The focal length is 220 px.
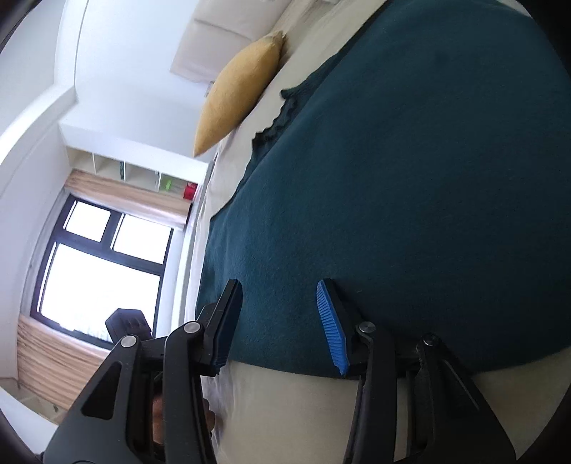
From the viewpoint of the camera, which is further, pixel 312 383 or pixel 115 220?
pixel 115 220

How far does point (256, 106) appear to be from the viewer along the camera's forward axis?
1.593 ft

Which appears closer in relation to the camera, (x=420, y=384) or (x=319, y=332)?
(x=420, y=384)

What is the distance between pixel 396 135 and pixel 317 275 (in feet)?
0.33

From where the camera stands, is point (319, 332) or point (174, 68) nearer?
point (319, 332)

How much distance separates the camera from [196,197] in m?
1.97

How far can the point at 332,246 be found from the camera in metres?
0.14

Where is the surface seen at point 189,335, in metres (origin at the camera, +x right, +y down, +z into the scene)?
(-0.036, 0.040, 0.072)

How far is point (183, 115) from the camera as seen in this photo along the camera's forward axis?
1638 millimetres

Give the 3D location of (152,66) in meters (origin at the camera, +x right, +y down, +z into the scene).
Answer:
(-1.079, -1.350, 1.167)

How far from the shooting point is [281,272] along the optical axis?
0.18 metres

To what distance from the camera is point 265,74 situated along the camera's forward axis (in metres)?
0.43

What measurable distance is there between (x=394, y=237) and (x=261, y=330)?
139 mm

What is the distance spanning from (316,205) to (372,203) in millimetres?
50

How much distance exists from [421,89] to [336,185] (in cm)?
8.9

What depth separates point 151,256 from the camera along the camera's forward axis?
207.8cm

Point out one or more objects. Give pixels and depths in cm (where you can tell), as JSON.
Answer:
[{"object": "window", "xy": [96, 278]}, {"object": "sweater", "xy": [411, 196], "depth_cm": 9.5}]

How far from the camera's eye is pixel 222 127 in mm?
556
